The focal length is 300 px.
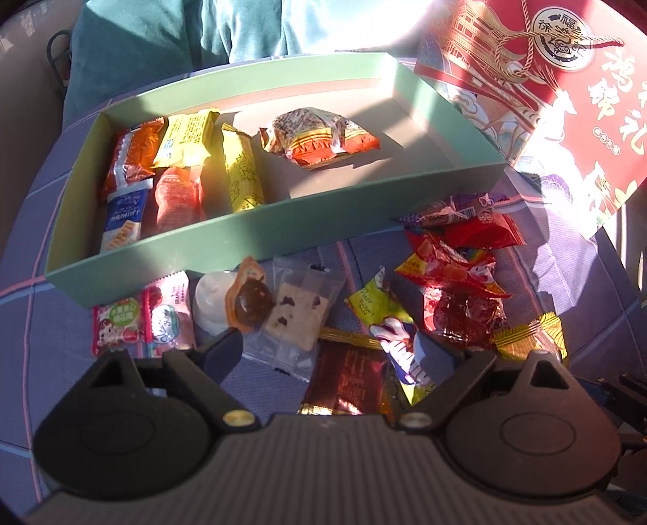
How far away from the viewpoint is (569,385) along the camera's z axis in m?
0.059

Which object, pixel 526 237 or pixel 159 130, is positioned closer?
pixel 526 237

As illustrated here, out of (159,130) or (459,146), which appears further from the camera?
(159,130)

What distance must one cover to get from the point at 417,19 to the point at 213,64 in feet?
1.364

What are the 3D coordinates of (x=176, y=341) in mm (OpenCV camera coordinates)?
(-99, 56, 176)

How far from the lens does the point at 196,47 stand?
46.2 centimetres

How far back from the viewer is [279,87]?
0.328 meters

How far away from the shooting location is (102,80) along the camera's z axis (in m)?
0.363

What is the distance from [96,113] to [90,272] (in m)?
0.403

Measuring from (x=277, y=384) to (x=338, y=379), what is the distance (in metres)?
0.040

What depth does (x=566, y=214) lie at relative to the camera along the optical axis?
0.274 meters

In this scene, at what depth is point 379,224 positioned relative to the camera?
0.755 feet

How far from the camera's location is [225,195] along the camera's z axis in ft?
0.820

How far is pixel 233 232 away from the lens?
18.1 cm

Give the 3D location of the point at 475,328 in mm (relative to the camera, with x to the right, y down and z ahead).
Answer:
(100, 47, 179)

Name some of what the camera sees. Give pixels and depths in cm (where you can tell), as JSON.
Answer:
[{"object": "long green box", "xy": [259, 234], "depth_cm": 19.2}, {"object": "dark red packet", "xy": [347, 383], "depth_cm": 16.3}, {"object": "tall red gift box", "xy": [566, 93]}, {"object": "clear-wrapped cookie bar", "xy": [297, 315]}]

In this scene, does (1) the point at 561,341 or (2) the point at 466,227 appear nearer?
(1) the point at 561,341

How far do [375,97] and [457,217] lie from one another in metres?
0.223
